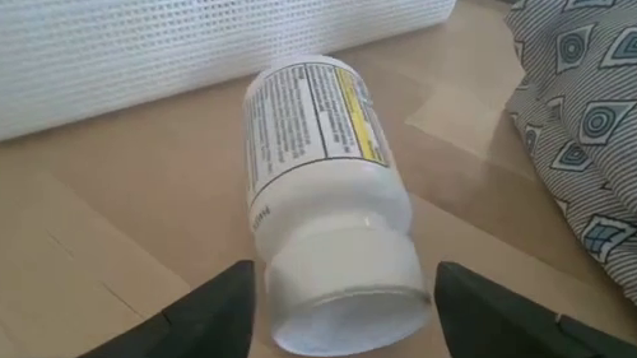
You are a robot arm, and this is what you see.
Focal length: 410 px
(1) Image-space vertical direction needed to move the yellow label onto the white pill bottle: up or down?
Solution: down
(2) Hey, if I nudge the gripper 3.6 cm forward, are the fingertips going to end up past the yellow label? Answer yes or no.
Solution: no
